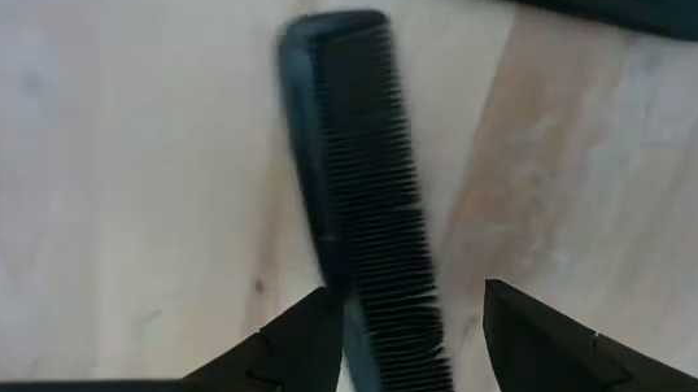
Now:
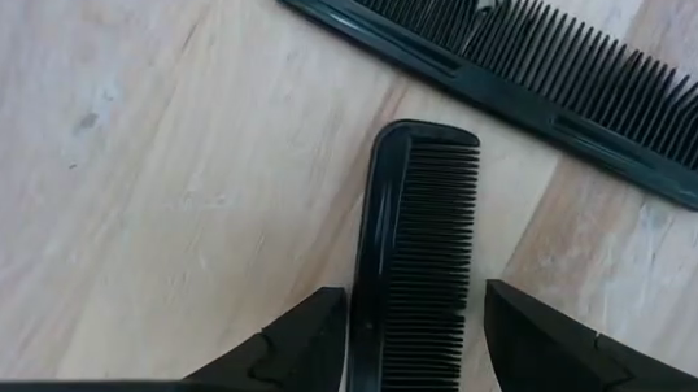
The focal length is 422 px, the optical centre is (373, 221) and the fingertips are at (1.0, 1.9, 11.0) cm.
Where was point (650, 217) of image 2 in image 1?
[639, 61]
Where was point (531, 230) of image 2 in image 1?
[492, 105]
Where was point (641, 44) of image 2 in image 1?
out of view
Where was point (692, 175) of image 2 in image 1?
out of view
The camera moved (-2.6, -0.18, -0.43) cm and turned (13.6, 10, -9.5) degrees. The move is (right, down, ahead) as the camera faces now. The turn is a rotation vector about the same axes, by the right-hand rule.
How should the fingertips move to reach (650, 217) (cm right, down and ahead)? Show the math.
Match in image 1: (639, 61)
Lens distortion: small
With the camera's turn undone = (639, 61) rotated by (-13.6, -10, 9.5) degrees = (548, 210)
Disparity in x = 548 - 650 = -102 px
Pixels from centre = 548 - 373 = 175 px
Depth = (focal length * move right - pixels from centre * move ahead) / disparity = (422 * (-2.6) - 175 * (-0.43)) / (-102) = (-1097.2 - (-75.25)) / (-102) = -1021.95 / (-102) = 10.0 cm
Right of the camera = (x - centre x) * depth / focal length = (650 - 373) * 10.0 / 422 = 6.6 cm
Down from the camera = (y - centre y) * depth / focal length = (217 - 221) * 10.0 / 422 = -0.1 cm
Offset = (right, down, depth) - fingertips = (6.6, -0.1, 10.0) - (1.0, 1.9, 11.0) = (5.6, -2.0, -1.0) cm
Would closing now pinch that exact spot? no
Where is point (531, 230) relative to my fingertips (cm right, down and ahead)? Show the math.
Match in image 1: (492, 105)
Lens distortion: small
With the camera's turn undone = (492, 105) rotated by (-13.6, -10, 9.5) degrees = (421, 224)
Disparity in x = 421 - 531 = -110 px
Pixels from centre = 421 - 373 = 48 px
Depth = (focal length * move right - pixels from centre * move ahead) / disparity = (422 * (-2.6) - 48 * (-0.43)) / (-110) = (-1097.2 - (-20.64)) / (-110) = -1076.56 / (-110) = 9.8 cm
Right of the camera = (x - centre x) * depth / focal length = (531 - 373) * 9.8 / 422 = 3.7 cm
Down from the camera = (y - centre y) * depth / focal length = (230 - 221) * 9.8 / 422 = 0.2 cm
Offset = (right, down, depth) - fingertips = (3.7, 0.2, 9.8) - (1.0, 1.9, 11.0) = (2.7, -1.7, -1.2) cm
Would closing now pinch that exact spot? no
